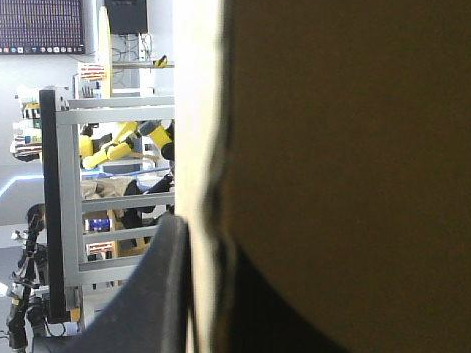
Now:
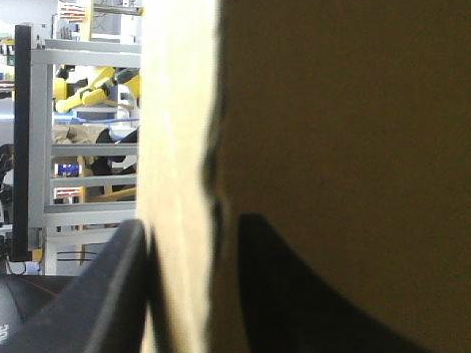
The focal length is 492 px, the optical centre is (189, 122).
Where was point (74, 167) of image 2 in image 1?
[104, 221]
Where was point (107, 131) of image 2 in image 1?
[134, 182]
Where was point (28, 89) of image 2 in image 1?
[55, 149]
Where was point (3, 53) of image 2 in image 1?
[29, 116]
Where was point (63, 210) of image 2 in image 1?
[97, 267]
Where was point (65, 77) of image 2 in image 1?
[89, 133]
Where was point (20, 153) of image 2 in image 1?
[52, 211]
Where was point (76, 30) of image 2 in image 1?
[96, 87]
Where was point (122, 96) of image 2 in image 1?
[146, 147]
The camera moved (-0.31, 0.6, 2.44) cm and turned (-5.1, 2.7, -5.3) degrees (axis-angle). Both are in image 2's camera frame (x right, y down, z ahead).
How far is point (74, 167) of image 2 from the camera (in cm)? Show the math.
Match in image 1: (104, 221)
Lens distortion: small
Without the rotation = (104, 221) rotated by (5.1, -2.7, 5.3) degrees = (74, 168)
Parallax in y = 168 − 167 = 1 px, too small to triangulate
Depth by eye ≈ 324.9 cm
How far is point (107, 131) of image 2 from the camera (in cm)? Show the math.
Match in image 1: (134, 182)
Lens distortion: small
Without the rotation = (134, 182) rotated by (5.1, -2.7, 5.3) degrees = (108, 132)
Parallax in x = 108 − 107 = 1 px, too small to triangulate
Depth by eye ≈ 355.5 cm
